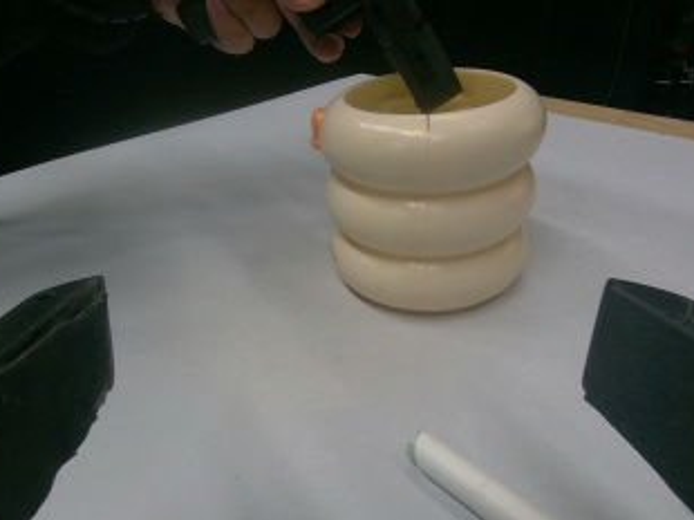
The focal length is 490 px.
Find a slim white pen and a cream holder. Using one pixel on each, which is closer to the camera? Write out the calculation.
Slim white pen: at (477, 489), depth ~ 15.5 cm
Cream holder: at (430, 182), depth ~ 20.0 cm
Comparison: 15.5 < 20.0
Answer: slim white pen
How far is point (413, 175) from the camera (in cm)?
20.0
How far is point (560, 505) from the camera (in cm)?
15.9
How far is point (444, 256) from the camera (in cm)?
22.2
